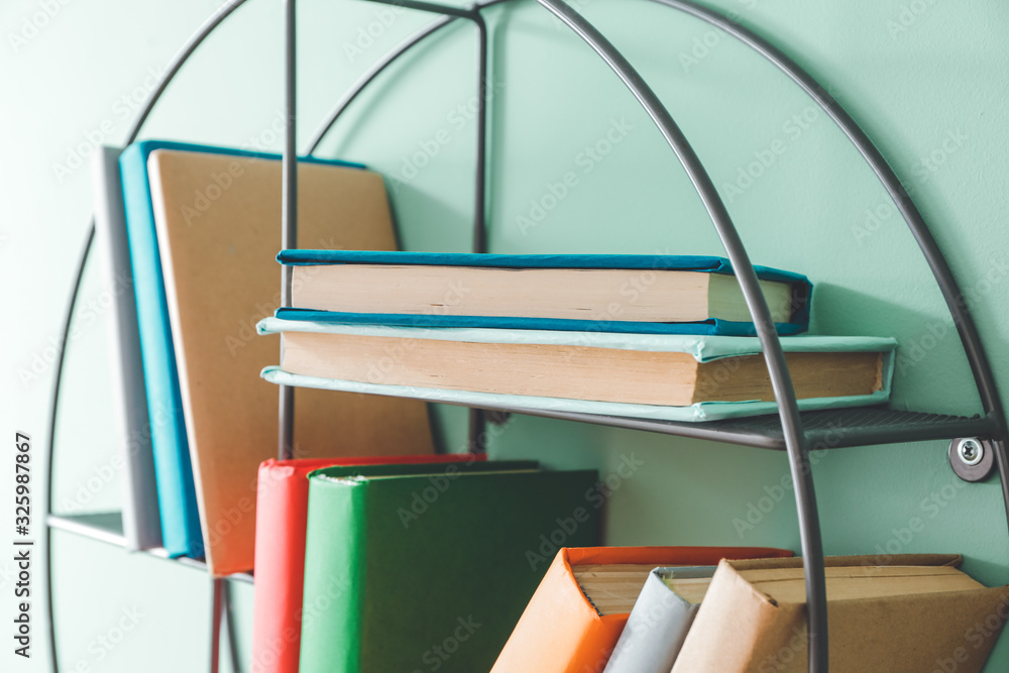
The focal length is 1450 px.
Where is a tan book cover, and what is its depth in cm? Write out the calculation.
Location: (226, 319)
Edge pixels: (247, 158), (250, 567)
Size in pixels = sqrt((250 - 247)^2 + (567 - 158)^2) = 409 px
True size ≈ 20.2 cm
Depth = focal length * true size / size in pixels = 1450 * 20.2 / 409 = 71.6 cm
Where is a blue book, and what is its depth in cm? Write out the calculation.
Location: (539, 291)
Edge pixels: (297, 283), (809, 299)
Size in pixels = sqrt((809 - 297)^2 + (299 - 283)^2) = 512 px
True size ≈ 20.0 cm
Depth = focal length * true size / size in pixels = 1450 * 20.0 / 512 = 56.6 cm
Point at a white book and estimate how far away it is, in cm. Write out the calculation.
Location: (125, 356)
Edge pixels: (104, 147), (146, 547)
Size in pixels = sqrt((146 - 104)^2 + (547 - 147)^2) = 402 px
True size ≈ 19.8 cm
Depth = focal length * true size / size in pixels = 1450 * 19.8 / 402 = 71.4 cm
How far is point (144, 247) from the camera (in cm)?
70.4
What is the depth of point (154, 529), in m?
0.717
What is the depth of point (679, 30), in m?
0.657
